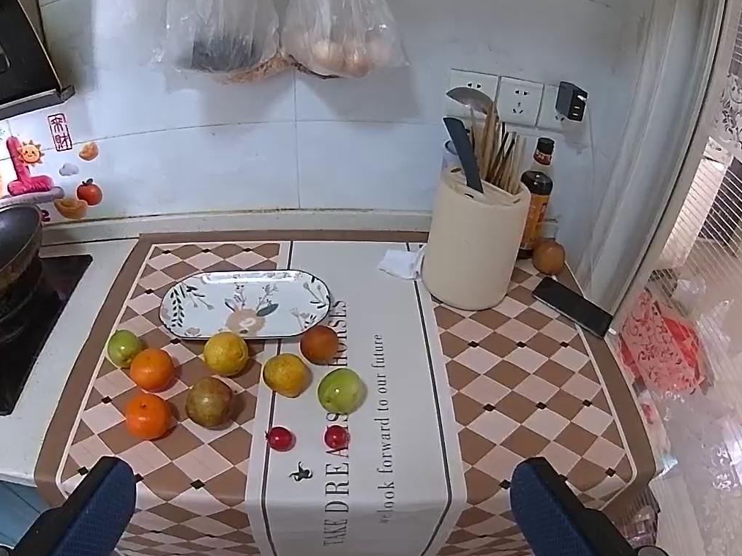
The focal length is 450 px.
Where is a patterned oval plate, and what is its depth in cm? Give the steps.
Location: (254, 304)
Opposite edges: (159, 307), (330, 303)
Size in pixels = √((330 - 159)² + (307 - 303)²) = 171 px
True size ≈ 28.2 cm
Distance from the camera = focal length × true size / size in pixels = 450 × 28.2 / 171 = 74.2 cm
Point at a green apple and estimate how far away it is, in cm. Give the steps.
Location: (339, 390)
Opposite edges: (317, 391), (365, 391)
Size in pixels = 365 - 317 = 48 px
True size ≈ 6.2 cm
Distance from the camera = focal length × true size / size in pixels = 450 × 6.2 / 48 = 58.1 cm
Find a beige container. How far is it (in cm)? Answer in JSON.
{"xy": [473, 238], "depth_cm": 64.4}
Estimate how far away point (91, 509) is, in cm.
9.0
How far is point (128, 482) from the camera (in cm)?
10.8
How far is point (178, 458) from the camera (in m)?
0.550
